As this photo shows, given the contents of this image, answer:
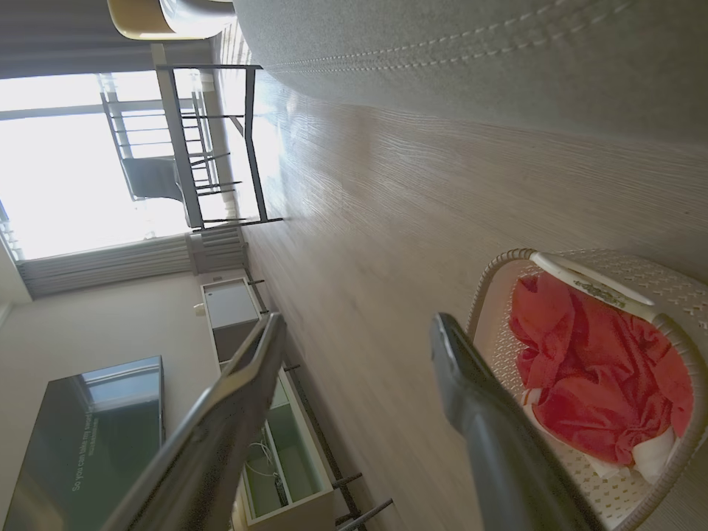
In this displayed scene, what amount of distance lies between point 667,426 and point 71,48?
3.952 metres

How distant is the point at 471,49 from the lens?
153mm

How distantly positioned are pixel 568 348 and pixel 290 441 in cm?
179.6

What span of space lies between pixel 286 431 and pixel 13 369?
2.307 meters

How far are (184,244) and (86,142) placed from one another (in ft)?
3.878

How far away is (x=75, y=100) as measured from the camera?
2.998m

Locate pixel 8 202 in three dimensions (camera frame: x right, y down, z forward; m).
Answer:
(-3.027, -0.553, 3.109)

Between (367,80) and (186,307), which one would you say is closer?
(367,80)

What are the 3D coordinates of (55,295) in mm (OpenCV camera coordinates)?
(-2834, 285, 3413)

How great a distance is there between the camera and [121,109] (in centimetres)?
314.1

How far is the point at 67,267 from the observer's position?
333.7 cm

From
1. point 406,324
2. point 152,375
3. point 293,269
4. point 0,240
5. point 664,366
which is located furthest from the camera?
point 0,240

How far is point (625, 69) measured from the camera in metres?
0.118

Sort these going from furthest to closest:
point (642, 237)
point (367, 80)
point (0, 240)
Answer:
point (0, 240), point (642, 237), point (367, 80)

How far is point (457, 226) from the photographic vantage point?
665 millimetres

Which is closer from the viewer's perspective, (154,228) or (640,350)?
(640,350)

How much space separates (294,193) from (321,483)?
1260 mm

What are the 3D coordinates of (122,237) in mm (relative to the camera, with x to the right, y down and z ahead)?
(-2273, -272, 3563)

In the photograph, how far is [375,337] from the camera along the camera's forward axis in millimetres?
1130

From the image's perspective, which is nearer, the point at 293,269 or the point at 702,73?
the point at 702,73

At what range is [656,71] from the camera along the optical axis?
113 millimetres

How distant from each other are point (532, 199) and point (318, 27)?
391 mm

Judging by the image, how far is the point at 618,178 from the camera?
1.305 feet
